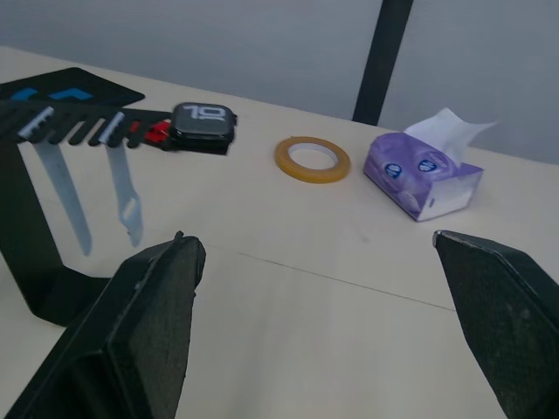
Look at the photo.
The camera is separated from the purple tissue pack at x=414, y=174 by 43.7cm.
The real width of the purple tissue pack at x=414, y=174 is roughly 9.1cm.
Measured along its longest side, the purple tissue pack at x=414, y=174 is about 15.2cm.
